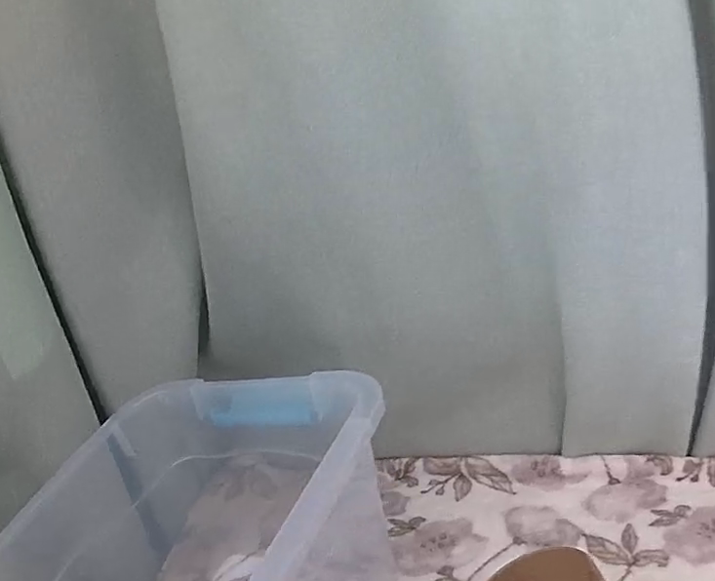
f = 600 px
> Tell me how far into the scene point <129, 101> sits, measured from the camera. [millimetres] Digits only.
400
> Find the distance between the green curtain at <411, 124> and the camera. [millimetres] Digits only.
370
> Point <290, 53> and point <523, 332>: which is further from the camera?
point <523, 332>
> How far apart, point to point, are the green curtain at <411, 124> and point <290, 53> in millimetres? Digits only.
86
